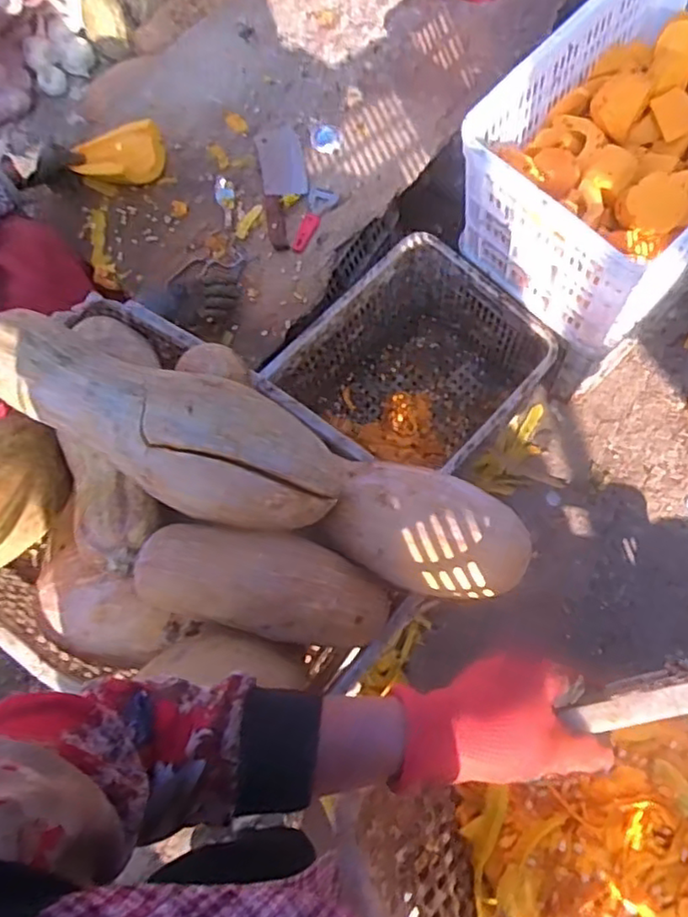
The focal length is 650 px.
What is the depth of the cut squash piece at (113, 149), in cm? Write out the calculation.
Opposite edges: (72, 152), (166, 152)
Actual size: about 17.6 cm
Apparent size = 166 - 72 = 94 px
Distance = focal length * actual size / apparent size = 650 * 17.6 / 94 = 121.7 cm
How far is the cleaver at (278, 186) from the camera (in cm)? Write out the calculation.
Opposite edges: (273, 128), (289, 249)
Actual size: about 22.8 cm
Apparent size = sqrt((289 - 273)^2 + (249 - 128)^2) = 122 px
Distance = focal length * actual size / apparent size = 650 * 22.8 / 122 = 121.5 cm
